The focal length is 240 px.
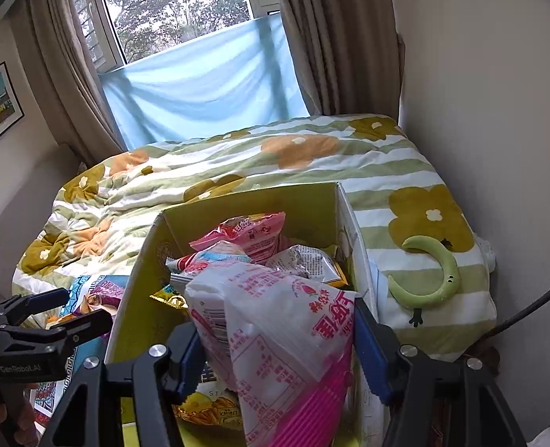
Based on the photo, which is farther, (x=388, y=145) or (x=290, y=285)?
(x=388, y=145)

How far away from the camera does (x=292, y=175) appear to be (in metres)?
0.817

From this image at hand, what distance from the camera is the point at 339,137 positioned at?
2.934ft

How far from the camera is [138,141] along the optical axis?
147.6cm

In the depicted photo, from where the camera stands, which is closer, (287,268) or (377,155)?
(287,268)

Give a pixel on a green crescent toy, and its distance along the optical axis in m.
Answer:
(448, 269), 0.445 m

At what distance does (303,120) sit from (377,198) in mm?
665

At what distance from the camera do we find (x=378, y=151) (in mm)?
814

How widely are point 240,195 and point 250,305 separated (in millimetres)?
234

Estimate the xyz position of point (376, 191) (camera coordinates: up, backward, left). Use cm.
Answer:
(10.1, -68.8, -30.7)

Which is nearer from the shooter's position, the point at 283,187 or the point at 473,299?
the point at 283,187

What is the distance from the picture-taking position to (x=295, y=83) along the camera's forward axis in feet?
4.170

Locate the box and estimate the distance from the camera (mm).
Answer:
[138,272], 258 mm

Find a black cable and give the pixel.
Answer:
[549,295]

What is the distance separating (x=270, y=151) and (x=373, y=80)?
76.3cm

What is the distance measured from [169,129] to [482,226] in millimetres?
1756

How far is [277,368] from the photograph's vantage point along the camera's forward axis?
0.081 meters

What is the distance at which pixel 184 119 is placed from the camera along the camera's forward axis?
1396 millimetres

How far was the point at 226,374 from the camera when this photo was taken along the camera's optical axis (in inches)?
3.50

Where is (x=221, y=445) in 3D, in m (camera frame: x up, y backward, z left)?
(-0.250, -0.183, 0.064)
